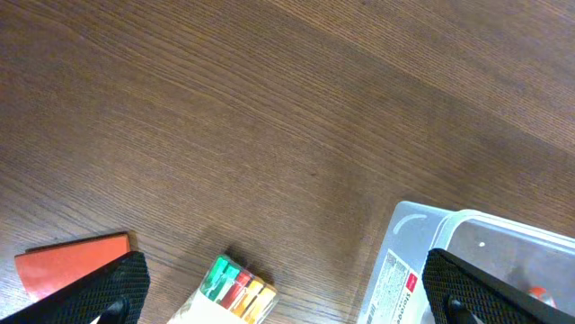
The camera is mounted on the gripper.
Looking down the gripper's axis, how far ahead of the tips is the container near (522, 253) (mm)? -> 169mm
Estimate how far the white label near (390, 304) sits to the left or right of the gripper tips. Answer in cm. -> 8.4cm right
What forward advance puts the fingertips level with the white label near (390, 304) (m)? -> 0.091m
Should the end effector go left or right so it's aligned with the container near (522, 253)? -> right
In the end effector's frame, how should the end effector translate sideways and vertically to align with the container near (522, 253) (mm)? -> 256mm right, 155mm down
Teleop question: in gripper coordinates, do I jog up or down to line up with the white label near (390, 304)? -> down
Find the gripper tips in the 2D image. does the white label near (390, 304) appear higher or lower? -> lower
